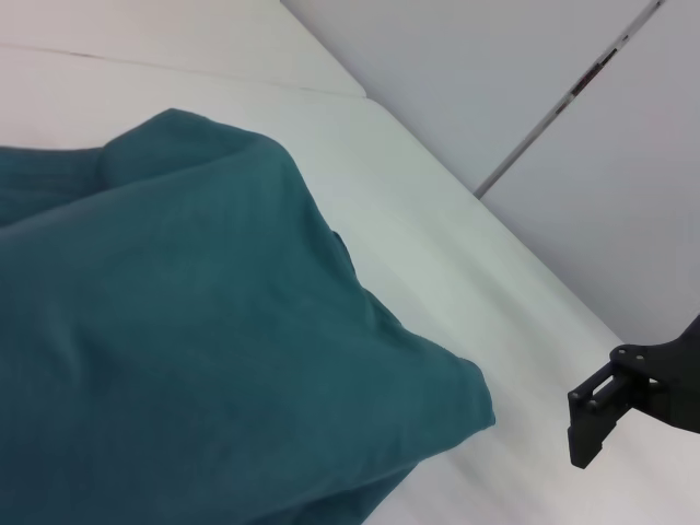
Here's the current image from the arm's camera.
Tell me if point (x=469, y=441) is beyond 70 centimetres from the camera. Reply YES or NO.
NO

How far away from the viewer does point (x=339, y=155) sit? Roughly is fine.
62 centimetres

Which one's further back, point (x=163, y=90) or point (x=370, y=426)?
point (x=163, y=90)

Compare the depth of point (x=294, y=184) and point (x=450, y=321); which is closer to the camera?
point (x=294, y=184)

So how far away from us is point (x=290, y=305) in this picture? Roughly is fine.
29 centimetres

Tell me how far it is between point (x=163, y=90) and point (x=339, y=155). Roughly is fine.
18 centimetres

Say how far point (x=450, y=321) is from point (x=370, y=426). Roughly is fine.
26 centimetres

